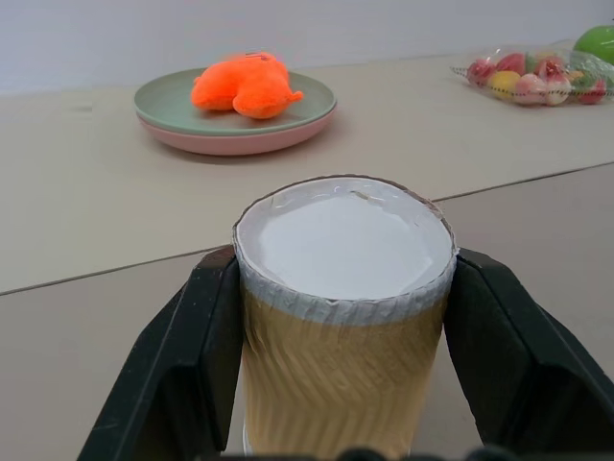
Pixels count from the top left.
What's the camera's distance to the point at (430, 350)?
8.6 centimeters
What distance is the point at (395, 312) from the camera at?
7.3 centimeters
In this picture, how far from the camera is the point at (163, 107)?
36.4 centimeters
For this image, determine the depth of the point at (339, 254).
8.6 centimeters
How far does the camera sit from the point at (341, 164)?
31.2 centimeters
